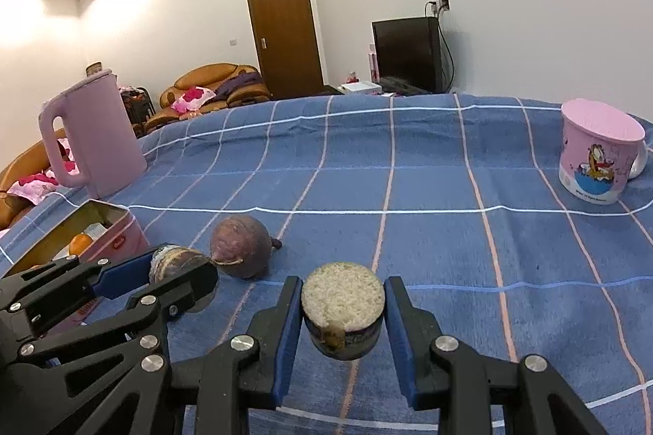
Query: Tell me the distance from the viewpoint to the blue checked cloth. Use mm. Reply in plain English.
Result: From the lens, the blue checked cloth is about 287 mm away.
Query: What gripper opening do I need for the reddish-purple round fruit (mm)? Reply in plain English.
Result: The width across the reddish-purple round fruit works out to 48 mm.
